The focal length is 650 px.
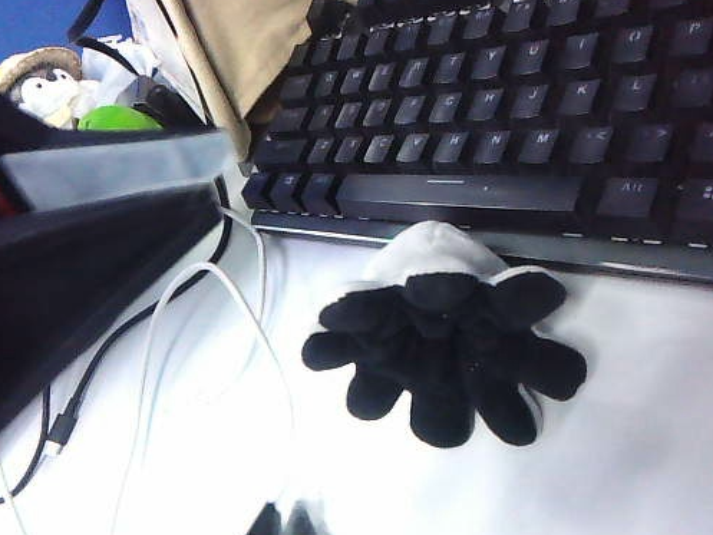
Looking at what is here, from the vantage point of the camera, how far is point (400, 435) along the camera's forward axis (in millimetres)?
260

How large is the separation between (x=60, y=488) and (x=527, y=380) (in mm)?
282

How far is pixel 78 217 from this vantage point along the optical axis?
158mm

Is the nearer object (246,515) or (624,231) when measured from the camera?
(624,231)

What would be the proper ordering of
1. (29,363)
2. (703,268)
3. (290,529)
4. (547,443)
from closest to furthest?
1. (29,363)
2. (703,268)
3. (547,443)
4. (290,529)

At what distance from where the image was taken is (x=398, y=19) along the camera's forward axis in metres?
0.32

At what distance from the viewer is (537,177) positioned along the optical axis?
0.23 meters

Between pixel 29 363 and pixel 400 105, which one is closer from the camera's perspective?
pixel 29 363

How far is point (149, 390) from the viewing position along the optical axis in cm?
36.3

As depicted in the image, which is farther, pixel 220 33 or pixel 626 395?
pixel 220 33

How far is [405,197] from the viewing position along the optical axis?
0.872 ft

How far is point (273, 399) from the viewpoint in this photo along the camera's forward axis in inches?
12.11

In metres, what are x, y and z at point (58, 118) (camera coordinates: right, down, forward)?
(-0.205, -0.103, 0.445)

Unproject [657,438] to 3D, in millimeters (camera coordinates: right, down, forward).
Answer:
(94, 53, 208)

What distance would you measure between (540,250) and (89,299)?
152mm

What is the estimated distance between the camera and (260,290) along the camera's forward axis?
1.123 ft

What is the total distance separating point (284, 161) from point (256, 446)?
5.46 inches

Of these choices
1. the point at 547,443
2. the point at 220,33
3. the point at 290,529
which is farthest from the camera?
the point at 220,33

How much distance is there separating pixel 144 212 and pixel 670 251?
0.516ft

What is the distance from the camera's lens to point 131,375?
37.8 cm

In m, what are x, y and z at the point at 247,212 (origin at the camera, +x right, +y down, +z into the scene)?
(-0.064, -0.032, 0.383)

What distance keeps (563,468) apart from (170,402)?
0.696 ft

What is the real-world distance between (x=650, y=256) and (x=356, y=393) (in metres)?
0.11
